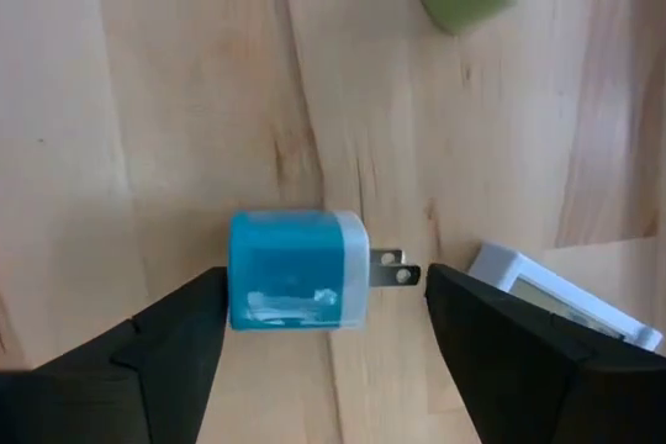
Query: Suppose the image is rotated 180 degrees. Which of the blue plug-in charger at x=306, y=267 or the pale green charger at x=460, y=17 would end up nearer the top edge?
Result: the blue plug-in charger
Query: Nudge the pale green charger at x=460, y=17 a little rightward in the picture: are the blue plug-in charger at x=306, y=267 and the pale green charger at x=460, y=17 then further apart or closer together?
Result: further apart
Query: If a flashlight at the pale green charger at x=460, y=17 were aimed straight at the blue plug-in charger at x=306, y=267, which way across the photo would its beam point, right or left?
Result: left
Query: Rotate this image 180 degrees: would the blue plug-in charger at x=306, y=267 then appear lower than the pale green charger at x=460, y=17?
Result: no
